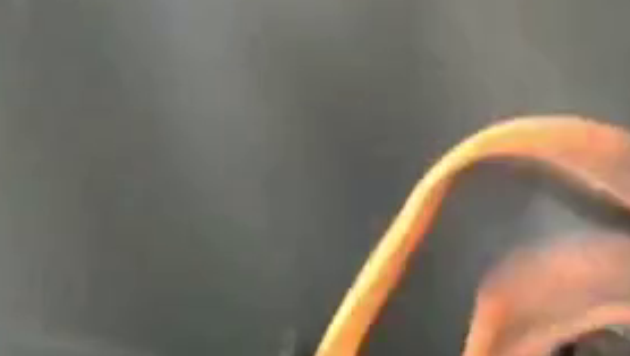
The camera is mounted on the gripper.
the surface at <182, 309> depth from viewpoint	119 millimetres.
the surface at <37, 128> depth estimate	132 millimetres.
camera-to-surface at <517, 345> distance	110 millimetres.
distance from camera to the surface at <250, 268>	120 millimetres.
the surface at <517, 345>–the surface at <37, 128> distance	89 millimetres.
range to the surface at <556, 23>	126 millimetres.
camera-to-surface at <41, 91> distance	134 millimetres.
